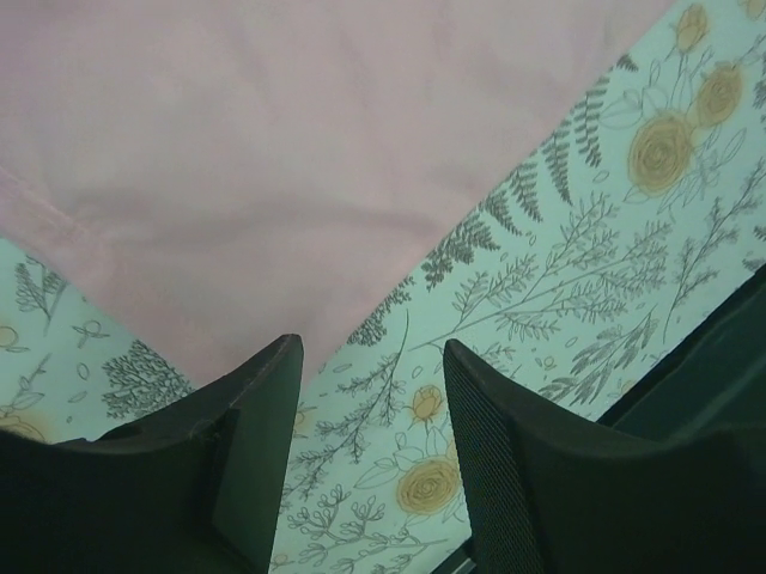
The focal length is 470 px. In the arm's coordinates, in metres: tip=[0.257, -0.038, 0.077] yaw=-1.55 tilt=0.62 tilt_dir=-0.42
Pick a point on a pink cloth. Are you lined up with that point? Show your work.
Pink cloth: at (235, 168)
Where the gripper would land if lowered straight down: (328, 287)
Offset right in the image ≈ -0.035 m
Offset up in the image ≈ 0.052 m
Image right, in the arm's axes = (cos(yaw), sin(yaw)) = (cos(-1.55), sin(-1.55)) = (0.021, -1.000)
Image up, in the arm's axes = (-sin(yaw), cos(yaw)) = (1.000, 0.021)
Move = offset right × image right + offset up × image up = -0.035 × (0.021, -1.000) + 0.052 × (1.000, 0.021) = (0.051, 0.036) m
Goal = tip + move = (0.257, -0.038) + (0.051, 0.036) = (0.308, -0.002) m
Length of the move = √(0.051² + 0.036²) = 0.062 m
Lined up (within 0.02 m)? 0.062 ≥ 0.02, so no
